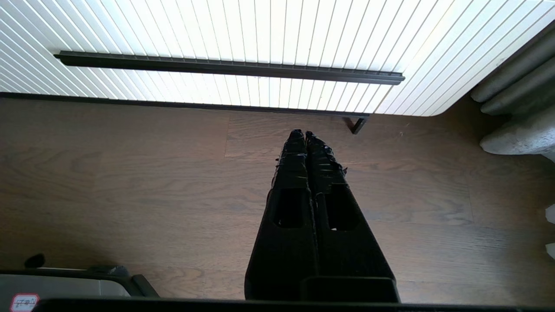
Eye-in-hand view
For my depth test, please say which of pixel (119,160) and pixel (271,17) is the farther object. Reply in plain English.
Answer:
It's pixel (119,160).
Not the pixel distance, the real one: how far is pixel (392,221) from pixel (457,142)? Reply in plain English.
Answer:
About 29.9 cm, straight-line.
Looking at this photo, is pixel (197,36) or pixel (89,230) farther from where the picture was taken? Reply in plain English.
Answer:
pixel (89,230)
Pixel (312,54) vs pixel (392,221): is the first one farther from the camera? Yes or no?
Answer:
no
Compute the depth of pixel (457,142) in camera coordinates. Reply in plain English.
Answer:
I'd say 74.8 cm.
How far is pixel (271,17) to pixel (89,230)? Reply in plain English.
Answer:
It's about 61.4 cm.
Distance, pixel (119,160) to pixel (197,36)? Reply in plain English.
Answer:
About 43.2 cm.
